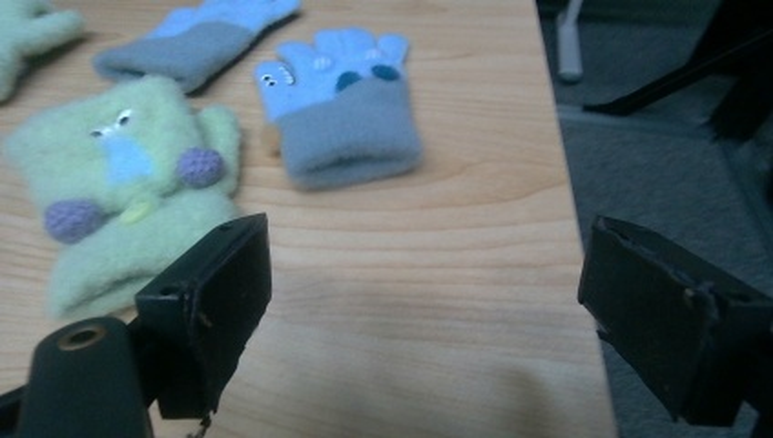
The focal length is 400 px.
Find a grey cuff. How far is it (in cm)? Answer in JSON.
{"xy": [341, 103], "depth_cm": 17.8}
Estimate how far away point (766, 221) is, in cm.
90.2
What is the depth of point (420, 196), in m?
0.159
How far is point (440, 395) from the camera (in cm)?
11.0
